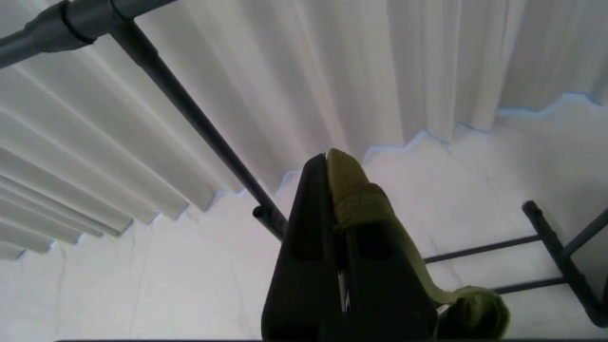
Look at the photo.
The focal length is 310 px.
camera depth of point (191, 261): 142 centimeters
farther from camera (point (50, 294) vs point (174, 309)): point (50, 294)
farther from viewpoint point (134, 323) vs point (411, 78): point (134, 323)
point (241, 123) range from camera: 119 centimeters
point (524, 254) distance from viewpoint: 103 centimeters
